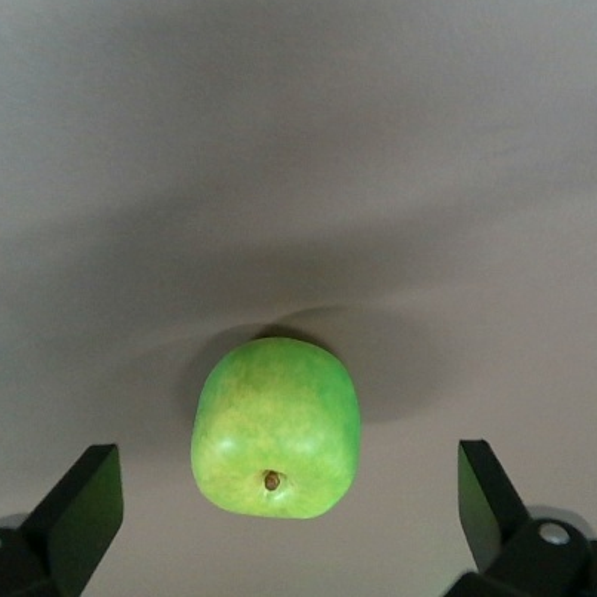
6 centimeters: is the green apple seen at (276, 430) wider than that? Yep
Estimate the camera's range to the green apple seen at (276, 430). I need it in centimeters. 23.6 centimeters.
